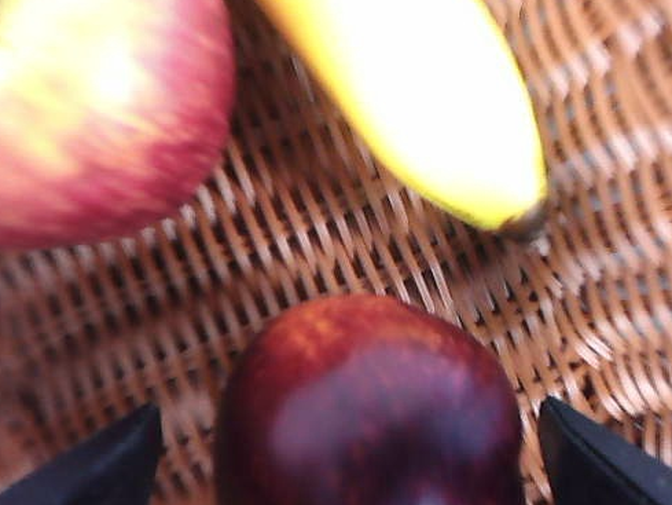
Query: Estimate depth: the yellow banana at <399, 74>.
Result: 4.8 inches, roughly.
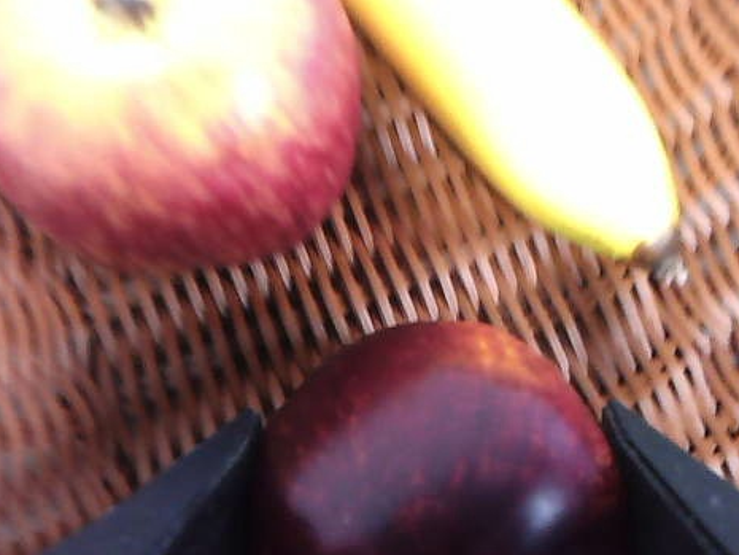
Query: Estimate depth: the red apple at <156, 69>.
Result: 4.5 inches, roughly.
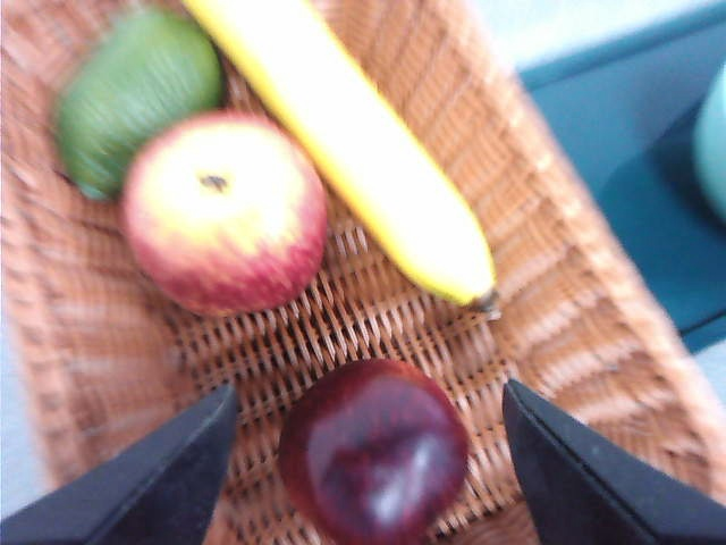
Query: Estimate depth: the banana at <346, 141>.
Result: 8.0 inches, roughly.
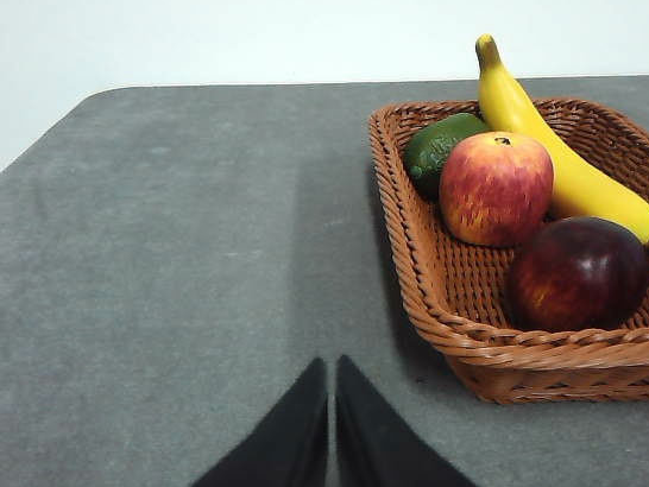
Query: Estimate depth: the plum at <577, 272>.
Result: 9.7 inches, roughly.
